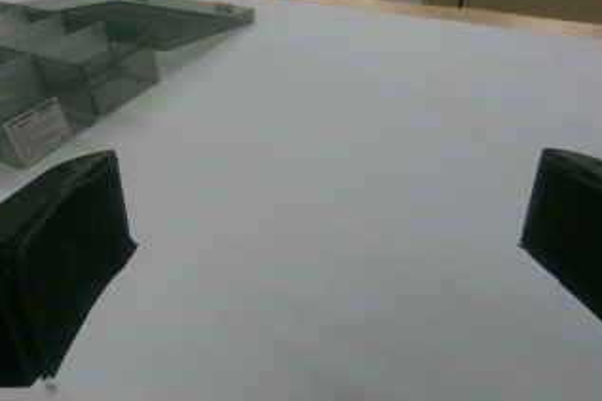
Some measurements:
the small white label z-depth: 24.3 cm
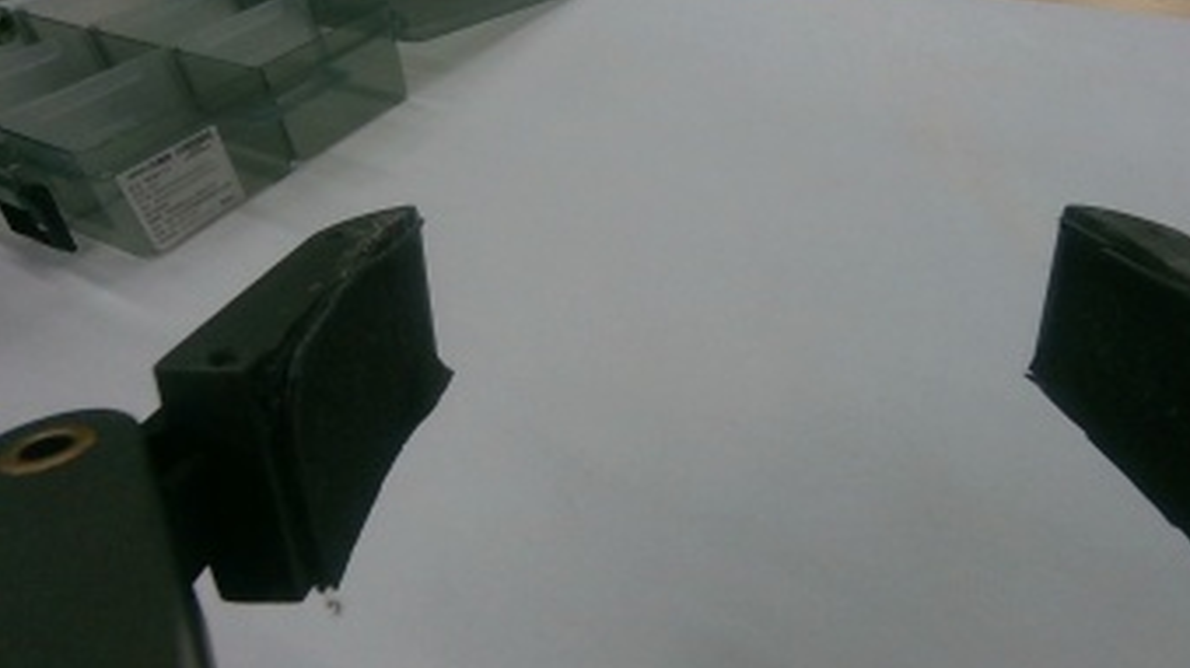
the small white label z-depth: 24.5 cm
